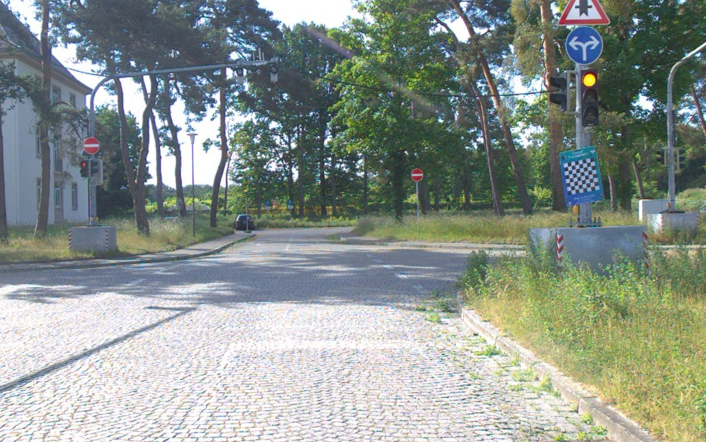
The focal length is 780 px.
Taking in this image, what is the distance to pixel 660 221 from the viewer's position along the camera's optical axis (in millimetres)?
30304

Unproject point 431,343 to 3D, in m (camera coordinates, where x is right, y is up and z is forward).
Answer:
(0.92, -1.38, 9.32)

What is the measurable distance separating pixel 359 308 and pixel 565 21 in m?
5.48

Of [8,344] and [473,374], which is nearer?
[473,374]

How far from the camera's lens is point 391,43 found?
43295 millimetres

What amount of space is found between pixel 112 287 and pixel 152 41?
18998 millimetres

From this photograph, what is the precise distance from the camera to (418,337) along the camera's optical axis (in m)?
9.70

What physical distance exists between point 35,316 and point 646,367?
10.00 metres

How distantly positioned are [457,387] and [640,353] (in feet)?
5.29

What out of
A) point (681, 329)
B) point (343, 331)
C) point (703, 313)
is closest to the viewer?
point (681, 329)

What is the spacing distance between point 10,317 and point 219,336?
513cm

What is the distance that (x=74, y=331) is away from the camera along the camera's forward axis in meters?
10.8

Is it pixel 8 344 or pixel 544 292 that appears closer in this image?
pixel 544 292

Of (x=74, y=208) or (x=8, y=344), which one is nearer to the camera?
(x=8, y=344)

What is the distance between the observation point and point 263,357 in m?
8.31

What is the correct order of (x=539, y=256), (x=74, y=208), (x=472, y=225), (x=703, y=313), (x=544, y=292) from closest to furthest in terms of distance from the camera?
(x=703, y=313) < (x=544, y=292) < (x=539, y=256) < (x=472, y=225) < (x=74, y=208)

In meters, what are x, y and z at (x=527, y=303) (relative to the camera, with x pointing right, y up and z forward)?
(2.12, -0.95, 9.64)

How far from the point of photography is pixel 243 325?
10.7 meters

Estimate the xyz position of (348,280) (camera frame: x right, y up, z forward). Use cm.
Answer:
(-10, -124, 1714)

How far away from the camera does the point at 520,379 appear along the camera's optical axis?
753 centimetres

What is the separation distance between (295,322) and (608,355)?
4.79 m

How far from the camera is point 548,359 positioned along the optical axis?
7798 mm

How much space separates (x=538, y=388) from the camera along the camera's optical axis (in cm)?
703
